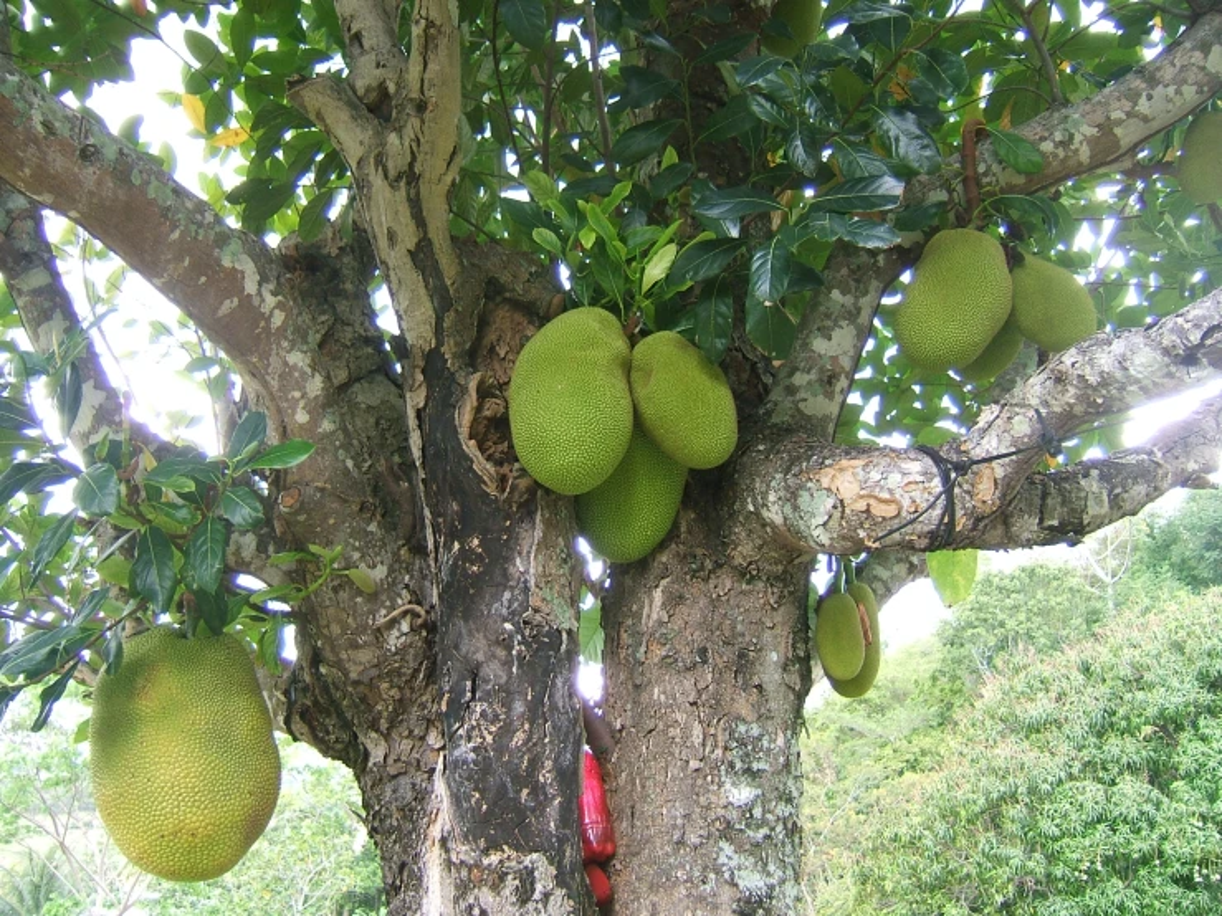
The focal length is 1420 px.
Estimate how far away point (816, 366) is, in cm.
279.4
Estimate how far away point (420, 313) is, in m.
2.608
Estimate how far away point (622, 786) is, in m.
2.570
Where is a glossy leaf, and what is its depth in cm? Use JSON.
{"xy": [154, 569], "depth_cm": 233.1}
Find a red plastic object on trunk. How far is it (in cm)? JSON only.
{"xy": [596, 815], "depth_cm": 255.2}
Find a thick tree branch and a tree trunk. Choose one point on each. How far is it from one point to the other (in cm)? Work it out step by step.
Thick tree branch: pixel (832, 338), depth ≈ 280.8 cm
Tree trunk: pixel (706, 725), depth ≈ 255.5 cm
Offset across the image ≈ 76.6 cm
Depth offset = 280.8 − 255.5 = 25.3 cm
Distance = √(offset across the image² + depth offset²) = √(76.6² + 25.3²) = 80.7 cm
